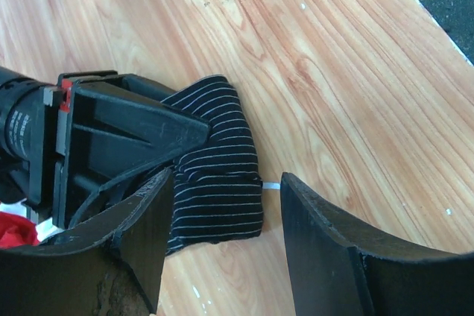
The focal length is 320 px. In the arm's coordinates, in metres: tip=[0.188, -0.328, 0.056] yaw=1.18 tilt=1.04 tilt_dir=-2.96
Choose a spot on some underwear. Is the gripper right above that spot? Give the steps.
Underwear: pixel (226, 156)
Going straight down, the gripper lands at: (281, 166)
Gap right in the image: about -0.025 m
Gap up in the image: about 0.005 m
Image right, in the arm's axes = (cos(yaw), sin(yaw)) = (cos(1.18), sin(1.18)) = (0.381, 0.925)
Image up, in the arm's axes = (-sin(yaw), cos(yaw)) = (-0.925, 0.381)
Move = gap right * image right + gap up * image up = -0.025 * (0.381, 0.925) + 0.005 * (-0.925, 0.381) = (-0.014, -0.021) m
New position = tip + move = (0.188, -0.328) + (-0.014, -0.021) = (0.174, -0.349) m
Length of the move = sqrt((-0.014)^2 + (-0.021)^2) = 0.025 m
Lined up (within 0.02 m)? 0.025 >= 0.02, so no
